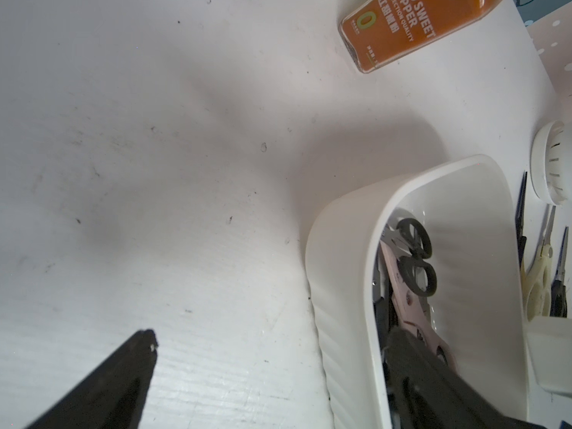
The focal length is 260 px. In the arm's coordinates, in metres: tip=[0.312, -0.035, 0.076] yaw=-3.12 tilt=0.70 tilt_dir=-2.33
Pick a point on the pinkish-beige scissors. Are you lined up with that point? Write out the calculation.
Pinkish-beige scissors: pixel (404, 292)
Spot straight below the gripper: (217, 287)
Offset right in the image ≈ 0.129 m
Offset up in the image ≈ -0.016 m
Image right, in the arm's axes = (cos(yaw), sin(yaw)) = (cos(-3.12), sin(-3.12)) = (-1.000, -0.022)
Image up, in the arm's axes = (-sin(yaw), cos(yaw)) = (0.022, -1.000)
Move = offset right * image right + offset up * image up = 0.129 * (-1.000, -0.022) + (-0.016) * (0.022, -1.000) = (-0.129, 0.013) m
Target = tip + move = (0.312, -0.035) + (-0.129, 0.013) = (0.183, -0.022) m
Distance to move = sqrt((-0.129)^2 + 0.013^2) = 0.130 m
Lined up (within 0.02 m)? 0.130 >= 0.02, so no
